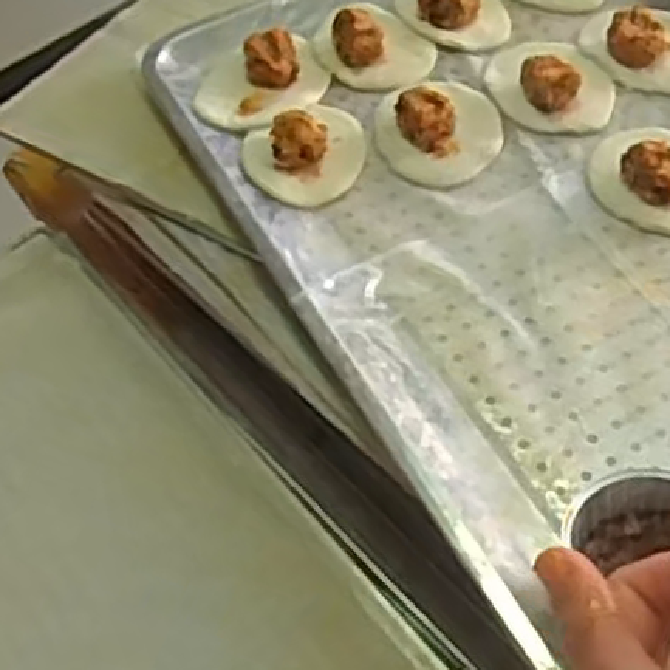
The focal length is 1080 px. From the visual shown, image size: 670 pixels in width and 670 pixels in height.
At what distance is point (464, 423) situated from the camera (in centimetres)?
60.3

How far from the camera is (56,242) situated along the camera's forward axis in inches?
29.87

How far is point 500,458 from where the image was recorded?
1.930 feet

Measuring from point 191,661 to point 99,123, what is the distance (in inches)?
15.22

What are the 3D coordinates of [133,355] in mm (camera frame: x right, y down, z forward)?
(-132, 12, 728)

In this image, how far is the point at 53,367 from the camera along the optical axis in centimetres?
72.4

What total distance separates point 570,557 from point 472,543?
0.258 m

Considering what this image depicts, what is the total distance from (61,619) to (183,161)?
0.306 m

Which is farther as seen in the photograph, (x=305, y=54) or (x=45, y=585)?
(x=305, y=54)

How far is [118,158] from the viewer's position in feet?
2.529

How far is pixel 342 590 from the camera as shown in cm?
60.1

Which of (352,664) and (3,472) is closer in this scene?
(352,664)

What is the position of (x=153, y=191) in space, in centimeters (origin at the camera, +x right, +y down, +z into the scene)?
(-12.3, -9.9, 74.2)

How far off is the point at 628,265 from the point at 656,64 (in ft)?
0.590

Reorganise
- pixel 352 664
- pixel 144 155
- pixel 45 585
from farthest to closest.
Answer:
pixel 144 155 → pixel 45 585 → pixel 352 664

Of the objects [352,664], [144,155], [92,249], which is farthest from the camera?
[92,249]

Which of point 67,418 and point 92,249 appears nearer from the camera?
point 67,418

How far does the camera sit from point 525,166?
28.11 inches

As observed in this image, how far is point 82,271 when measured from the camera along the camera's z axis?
0.739 metres

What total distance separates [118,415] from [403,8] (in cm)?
36.6

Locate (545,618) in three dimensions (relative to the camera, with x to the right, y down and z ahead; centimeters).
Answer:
(10.1, 13.6, 51.8)

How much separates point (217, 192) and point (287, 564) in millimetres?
249

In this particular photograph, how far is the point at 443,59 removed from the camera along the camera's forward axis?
0.781 metres
